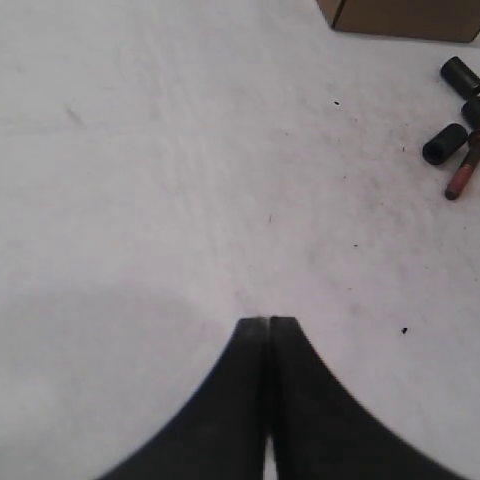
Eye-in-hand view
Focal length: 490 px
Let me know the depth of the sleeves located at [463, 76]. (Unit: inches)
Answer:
15.4
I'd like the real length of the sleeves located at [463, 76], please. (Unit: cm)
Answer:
3.5
